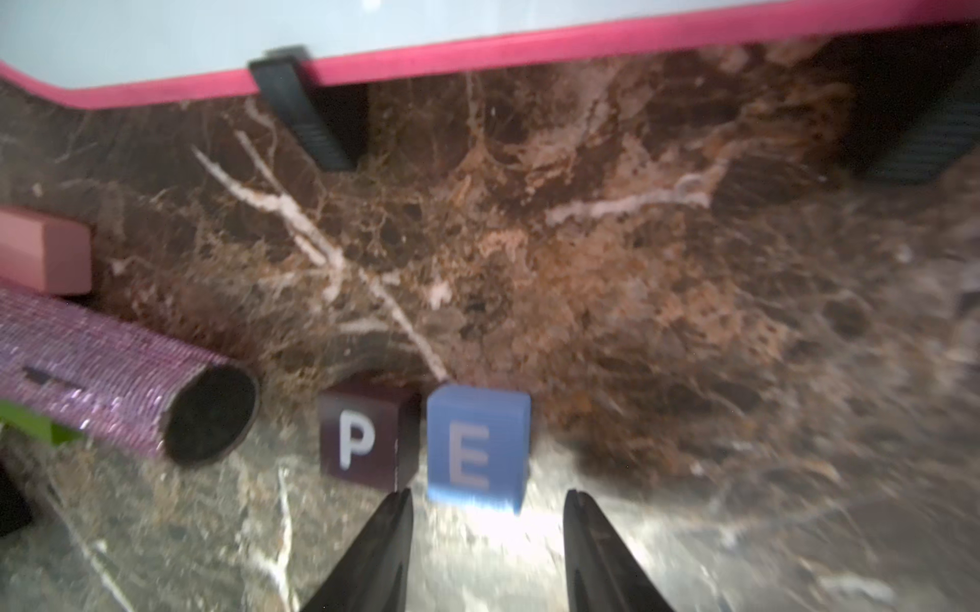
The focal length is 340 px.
<question>The block at (478, 430) or the glittery purple tube at (148, 391) — which is the hand nearer to?</question>
<answer>The block</answer>
